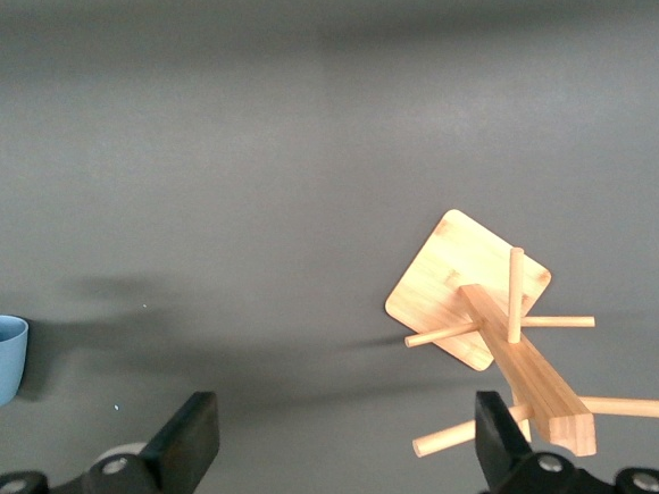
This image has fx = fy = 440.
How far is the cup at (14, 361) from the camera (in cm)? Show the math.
Real span: about 11.1 cm
Edges: (14, 317), (14, 395)
Span in pixels = 395 - 317 = 78 px
Distance = focal length * real span / span in pixels = 440 * 11.1 / 78 = 62.6 cm
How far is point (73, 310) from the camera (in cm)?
60.2
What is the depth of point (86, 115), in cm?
56.7
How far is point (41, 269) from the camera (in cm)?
59.7
